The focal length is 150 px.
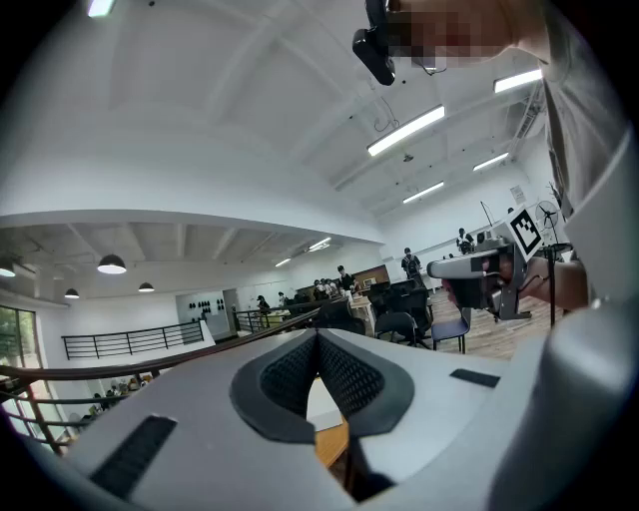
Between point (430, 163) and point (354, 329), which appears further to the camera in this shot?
point (430, 163)

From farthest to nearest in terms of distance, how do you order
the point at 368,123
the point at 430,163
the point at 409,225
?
the point at 409,225 → the point at 430,163 → the point at 368,123

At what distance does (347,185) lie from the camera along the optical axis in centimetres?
345.7

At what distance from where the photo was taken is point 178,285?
4.569 m

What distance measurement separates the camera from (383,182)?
376.1cm

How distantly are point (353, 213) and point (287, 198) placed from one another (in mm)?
2321

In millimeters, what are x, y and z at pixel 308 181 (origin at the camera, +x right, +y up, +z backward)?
(-191, 1482, -2804)

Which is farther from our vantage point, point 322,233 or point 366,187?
point 366,187

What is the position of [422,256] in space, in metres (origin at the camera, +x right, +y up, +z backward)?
(3.725, -0.047, -4.711)

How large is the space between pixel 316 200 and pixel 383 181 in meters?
2.320

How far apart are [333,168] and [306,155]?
2.523ft

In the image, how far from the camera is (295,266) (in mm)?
7110

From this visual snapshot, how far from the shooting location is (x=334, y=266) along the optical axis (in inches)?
252.35

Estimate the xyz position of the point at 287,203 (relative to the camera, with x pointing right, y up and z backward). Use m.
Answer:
(-0.448, 0.772, -2.116)

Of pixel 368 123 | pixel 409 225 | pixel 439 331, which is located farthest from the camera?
pixel 409 225

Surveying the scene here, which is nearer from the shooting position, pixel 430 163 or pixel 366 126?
pixel 366 126

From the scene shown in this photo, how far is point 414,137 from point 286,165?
2.584 meters

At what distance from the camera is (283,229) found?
2.027 meters

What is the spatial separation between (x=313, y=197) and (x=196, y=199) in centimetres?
196.4

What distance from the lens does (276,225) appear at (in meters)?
1.854

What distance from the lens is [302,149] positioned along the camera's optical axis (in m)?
2.446

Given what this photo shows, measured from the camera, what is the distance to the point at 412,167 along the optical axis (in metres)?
3.282

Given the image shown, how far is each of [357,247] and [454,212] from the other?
379.5 centimetres
